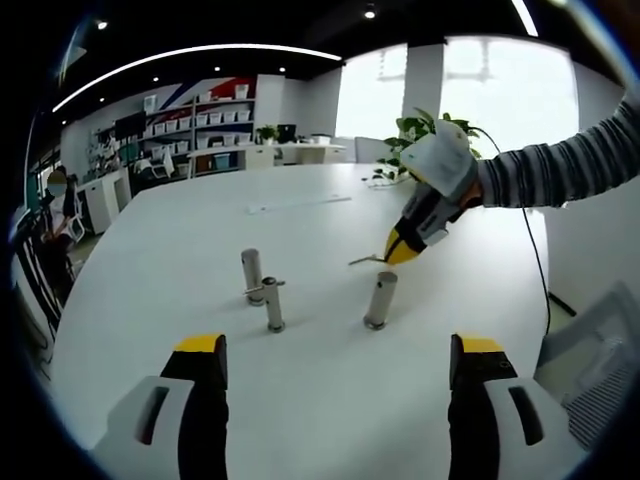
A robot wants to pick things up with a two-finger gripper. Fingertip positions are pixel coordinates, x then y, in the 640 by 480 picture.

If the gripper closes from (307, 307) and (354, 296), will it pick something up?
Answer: No

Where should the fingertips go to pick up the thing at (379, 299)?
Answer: [[365, 302], [396, 299]]

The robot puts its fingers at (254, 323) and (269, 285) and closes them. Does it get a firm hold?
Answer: Yes

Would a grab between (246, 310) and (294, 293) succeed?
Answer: Yes

